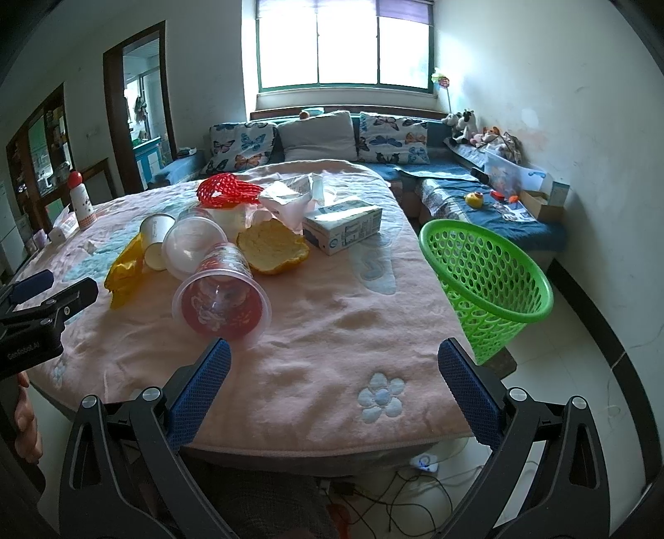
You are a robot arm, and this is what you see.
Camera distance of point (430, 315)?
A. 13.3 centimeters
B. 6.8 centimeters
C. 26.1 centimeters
C
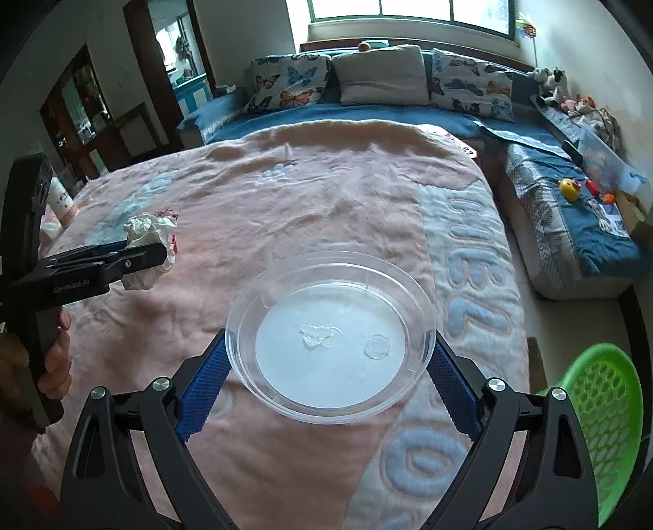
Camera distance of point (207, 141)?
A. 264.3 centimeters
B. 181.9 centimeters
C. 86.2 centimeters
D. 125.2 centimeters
D
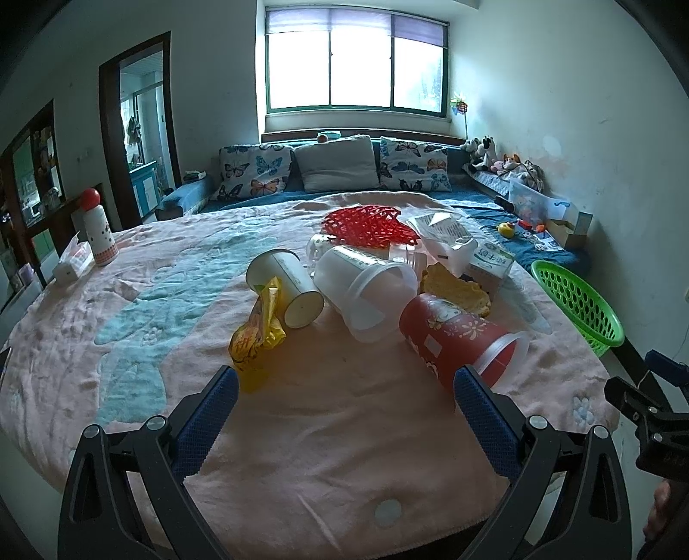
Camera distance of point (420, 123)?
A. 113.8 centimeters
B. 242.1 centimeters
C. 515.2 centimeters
B
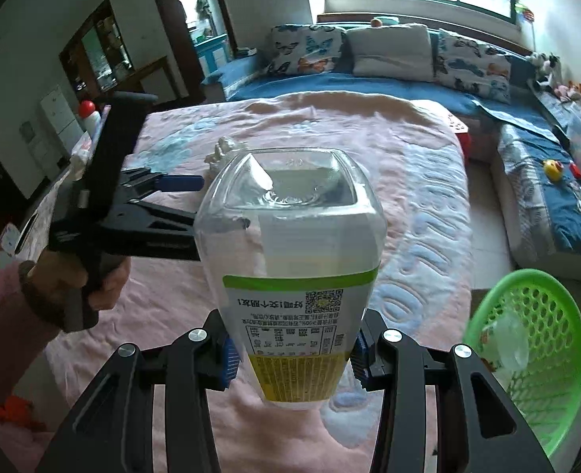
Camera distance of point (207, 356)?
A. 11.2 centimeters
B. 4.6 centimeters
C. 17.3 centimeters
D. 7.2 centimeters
D
